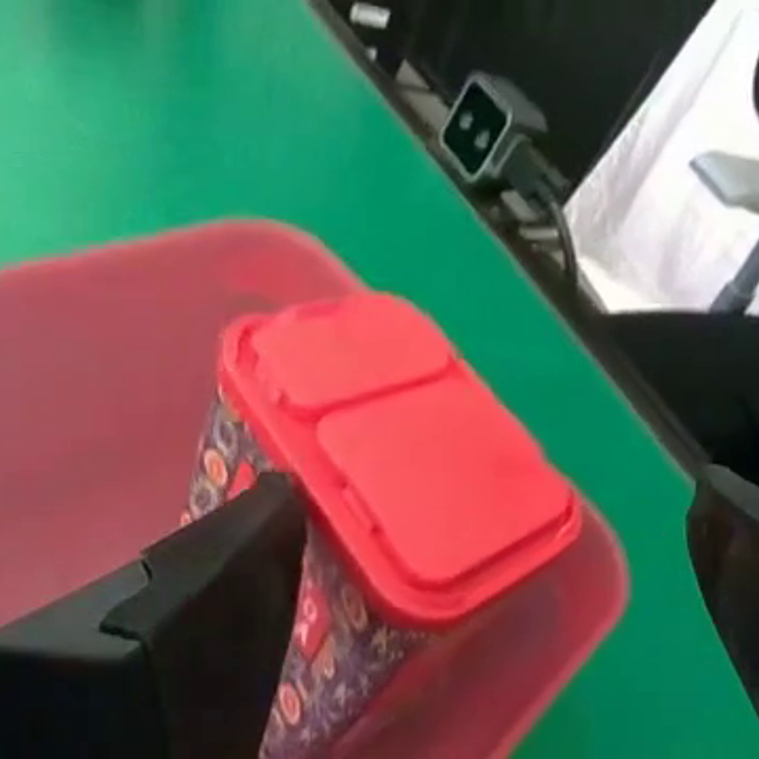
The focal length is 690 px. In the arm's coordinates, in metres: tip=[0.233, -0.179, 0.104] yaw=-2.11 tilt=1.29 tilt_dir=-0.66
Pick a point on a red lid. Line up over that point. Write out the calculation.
Red lid: pixel (382, 456)
Spot straight below the gripper: (495, 506)
Offset right in the picture ≈ -0.019 m
Offset up in the picture ≈ 0.005 m
Picture right, in the arm's axes = (cos(yaw), sin(yaw)) = (cos(-2.11), sin(-2.11)) = (-0.513, -0.858)
Picture up, in the arm's axes = (-sin(yaw), cos(yaw)) = (0.858, -0.513)
Move = offset right × picture right + offset up × picture up = -0.019 × (-0.513, -0.858) + 0.005 × (0.858, -0.513) = (0.014, 0.014) m
Goal = tip + move = (0.233, -0.179) + (0.014, 0.014) = (0.247, -0.165) m
Distance to move = √(0.014² + 0.014²) = 0.01980 m
Already lined up (within 0.02 m)? 0.01980 < 0.02, so yes
